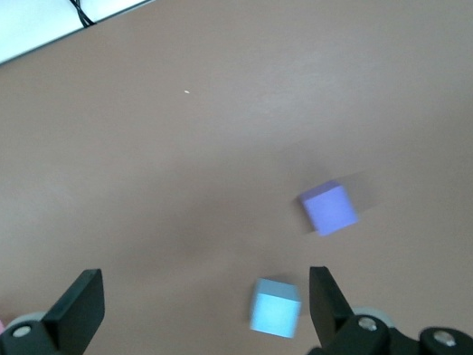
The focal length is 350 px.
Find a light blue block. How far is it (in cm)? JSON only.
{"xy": [277, 299], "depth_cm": 53.3}
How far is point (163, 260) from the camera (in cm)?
59.9
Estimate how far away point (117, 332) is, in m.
0.61
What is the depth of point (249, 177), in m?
0.58
